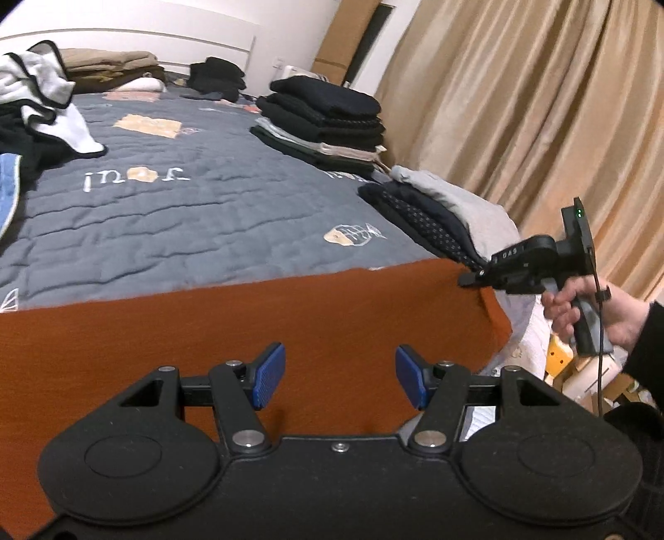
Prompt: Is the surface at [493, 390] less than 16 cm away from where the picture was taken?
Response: yes

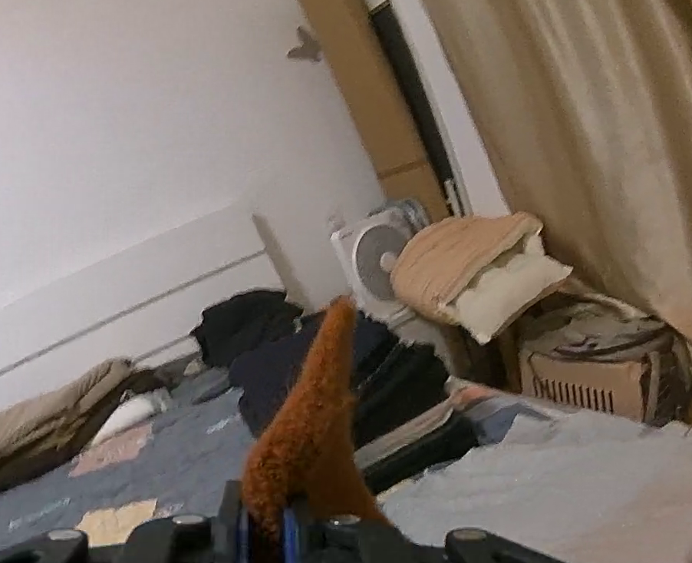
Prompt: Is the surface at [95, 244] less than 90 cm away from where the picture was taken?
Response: no

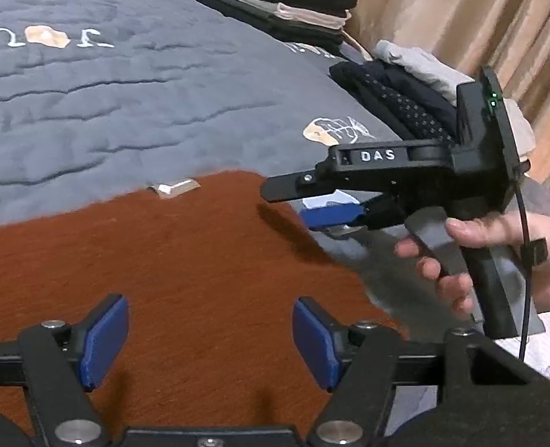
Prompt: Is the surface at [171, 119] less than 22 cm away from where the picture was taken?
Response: no

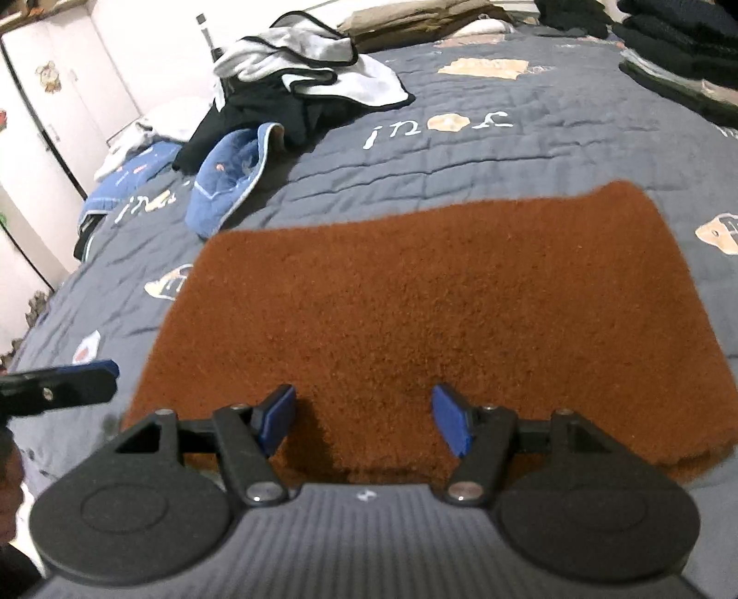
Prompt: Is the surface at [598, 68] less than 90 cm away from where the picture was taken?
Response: yes

